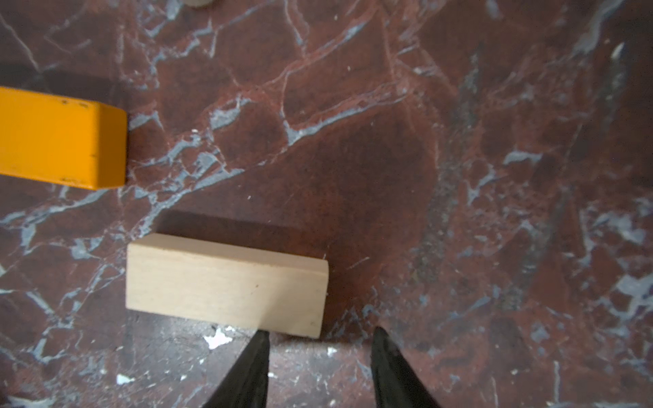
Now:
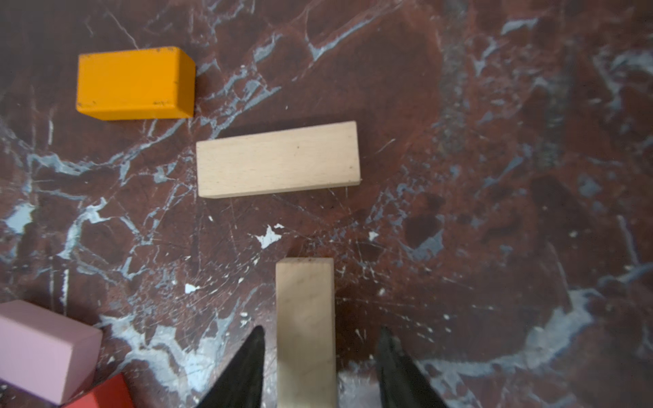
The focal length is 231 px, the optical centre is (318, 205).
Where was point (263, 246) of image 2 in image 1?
[211, 346]
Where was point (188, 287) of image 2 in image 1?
[120, 378]
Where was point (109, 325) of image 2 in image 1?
[21, 406]
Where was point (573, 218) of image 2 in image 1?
[518, 358]
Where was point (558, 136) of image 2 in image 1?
[527, 283]
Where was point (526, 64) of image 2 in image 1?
[517, 203]
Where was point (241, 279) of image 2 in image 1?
[184, 377]
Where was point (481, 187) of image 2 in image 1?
[445, 320]
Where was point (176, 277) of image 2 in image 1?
[105, 367]
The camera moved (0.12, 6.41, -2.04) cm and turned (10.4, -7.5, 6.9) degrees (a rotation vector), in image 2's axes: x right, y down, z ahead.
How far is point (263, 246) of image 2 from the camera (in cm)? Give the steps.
In image 1: (211, 346)
Lens distortion: small, but non-square pixels can throw off triangulation
Estimated depth ≈ 11.8 cm
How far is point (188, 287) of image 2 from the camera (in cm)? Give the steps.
In image 1: (120, 378)
Lens distortion: small, but non-square pixels can throw off triangulation
Estimated depth ≈ 12.3 cm
